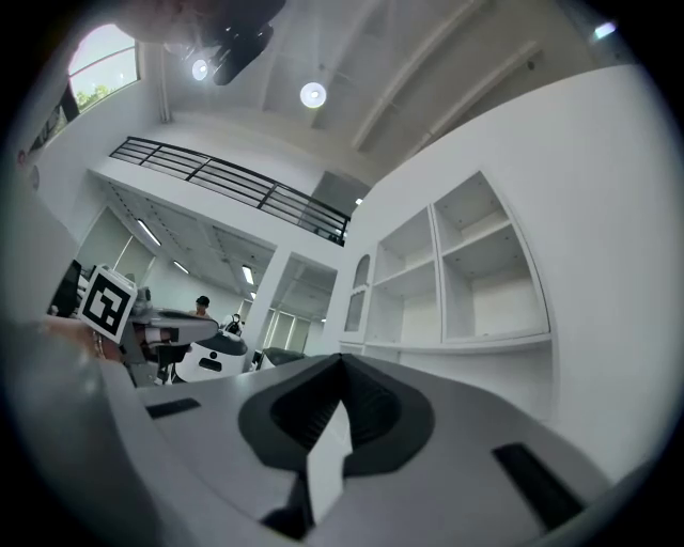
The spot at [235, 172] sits 2.51 meters from the camera.
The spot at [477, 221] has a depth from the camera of 0.66 meters.
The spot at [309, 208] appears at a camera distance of 2.96 meters.
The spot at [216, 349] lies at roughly 0.93 meters from the camera.
